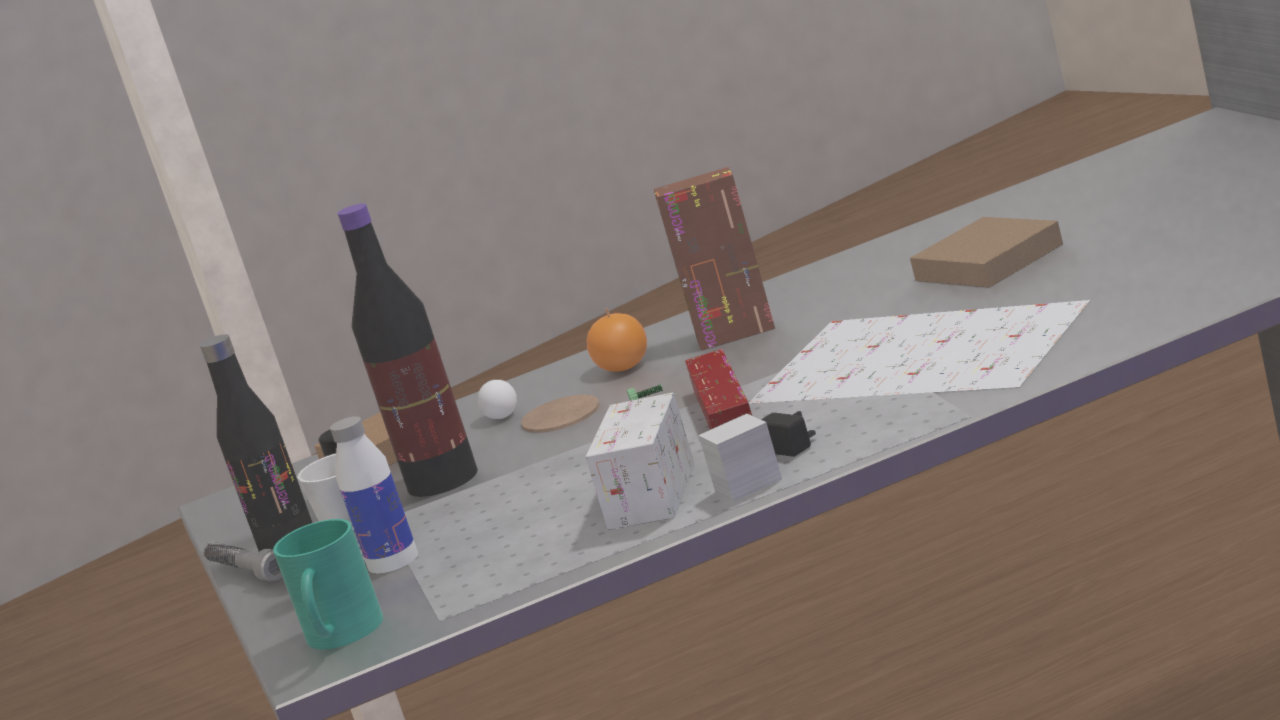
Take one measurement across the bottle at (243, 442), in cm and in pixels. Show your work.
Actual size ~ 5.9 cm
Opposite edges: (221, 450), (278, 430)
Size in pixels = sqrt((278 - 221)**2 + (450 - 430)**2) = 60 px
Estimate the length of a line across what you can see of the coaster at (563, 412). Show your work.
Actual size ~ 8.5 cm
Opposite edges: (522, 426), (598, 401)
Size in pixels = sqrt((598 - 522)**2 + (426 - 401)**2) = 80 px
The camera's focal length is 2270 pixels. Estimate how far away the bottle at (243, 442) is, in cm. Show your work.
Distance from the camera = focal length * actual size / size in pixels = 2270 * 5.9 / 60 = 223.2 cm
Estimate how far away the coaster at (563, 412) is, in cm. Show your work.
Distance from the camera = focal length * actual size / size in pixels = 2270 * 8.5 / 80 = 241.2 cm
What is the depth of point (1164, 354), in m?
2.15
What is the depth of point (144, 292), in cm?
516.7
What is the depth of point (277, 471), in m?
2.23
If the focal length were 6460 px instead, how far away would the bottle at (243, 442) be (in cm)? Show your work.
Distance from the camera = focal length * actual size / size in pixels = 6460 * 5.9 / 60 = 635.2 cm
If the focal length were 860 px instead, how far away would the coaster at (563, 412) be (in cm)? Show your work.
Distance from the camera = focal length * actual size / size in pixels = 860 * 8.5 / 80 = 91.4 cm
